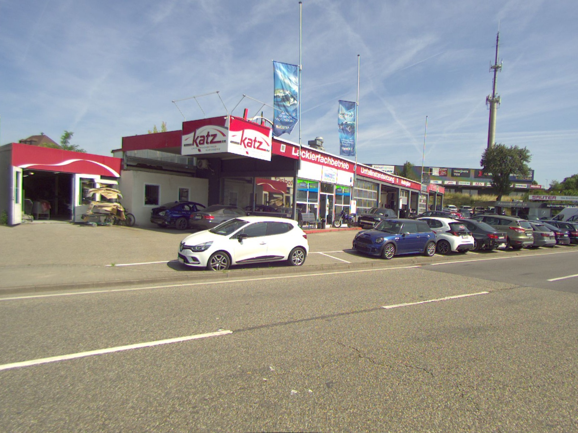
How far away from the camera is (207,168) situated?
76.6 feet

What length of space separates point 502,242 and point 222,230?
45.8 feet

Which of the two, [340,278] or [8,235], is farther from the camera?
[8,235]

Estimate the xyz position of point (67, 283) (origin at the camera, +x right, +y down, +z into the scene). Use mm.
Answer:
(-4565, 1323, 7284)

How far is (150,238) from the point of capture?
14401 mm

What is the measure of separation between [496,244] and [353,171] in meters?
11.3

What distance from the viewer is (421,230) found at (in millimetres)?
14666

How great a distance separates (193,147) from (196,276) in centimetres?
906

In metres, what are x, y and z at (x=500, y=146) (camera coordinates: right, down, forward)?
(45.35, -14.48, 76.59)

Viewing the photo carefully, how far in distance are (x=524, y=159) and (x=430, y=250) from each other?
78968mm

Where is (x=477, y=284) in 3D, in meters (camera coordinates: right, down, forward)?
(4.53, 1.58, 8.56)

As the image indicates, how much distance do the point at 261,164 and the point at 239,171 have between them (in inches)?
63.1

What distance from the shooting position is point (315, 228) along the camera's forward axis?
20257mm

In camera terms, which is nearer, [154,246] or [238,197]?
[154,246]

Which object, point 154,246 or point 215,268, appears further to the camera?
point 154,246

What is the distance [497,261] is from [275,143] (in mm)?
10933

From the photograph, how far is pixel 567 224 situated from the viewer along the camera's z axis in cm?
2288

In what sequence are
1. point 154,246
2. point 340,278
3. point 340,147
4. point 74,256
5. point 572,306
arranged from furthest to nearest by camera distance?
point 340,147, point 154,246, point 74,256, point 340,278, point 572,306

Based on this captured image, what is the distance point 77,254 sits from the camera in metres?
10.7

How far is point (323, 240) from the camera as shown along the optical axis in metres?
16.5

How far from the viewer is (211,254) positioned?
963 centimetres

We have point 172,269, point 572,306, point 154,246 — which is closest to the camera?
point 572,306

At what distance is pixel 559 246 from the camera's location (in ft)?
64.3
